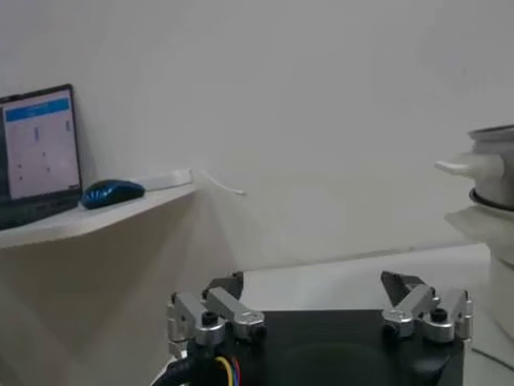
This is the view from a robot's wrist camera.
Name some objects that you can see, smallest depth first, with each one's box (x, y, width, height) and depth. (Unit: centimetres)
- blue computer mouse: [81, 180, 64, 29]; 51.1 cm
- white power adapter: [132, 169, 61, 22]; 64.0 cm

